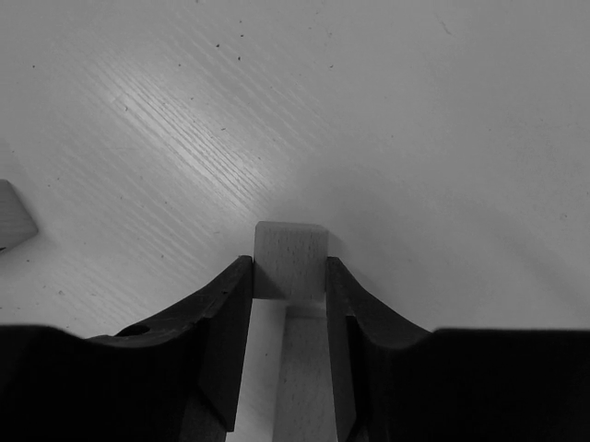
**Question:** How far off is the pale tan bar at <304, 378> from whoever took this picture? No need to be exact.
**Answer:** about 6 inches

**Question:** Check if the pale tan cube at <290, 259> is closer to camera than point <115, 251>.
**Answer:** yes

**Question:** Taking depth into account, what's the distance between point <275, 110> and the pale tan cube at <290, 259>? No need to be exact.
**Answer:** about 3 inches

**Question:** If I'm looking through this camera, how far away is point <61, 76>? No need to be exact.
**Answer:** about 7 inches

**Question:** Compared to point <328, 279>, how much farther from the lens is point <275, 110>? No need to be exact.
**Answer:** about 2 inches

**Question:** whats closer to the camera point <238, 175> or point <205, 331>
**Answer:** point <205, 331>

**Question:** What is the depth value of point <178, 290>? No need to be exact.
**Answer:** about 7 inches

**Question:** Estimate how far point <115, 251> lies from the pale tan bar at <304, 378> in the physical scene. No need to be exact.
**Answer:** about 4 inches

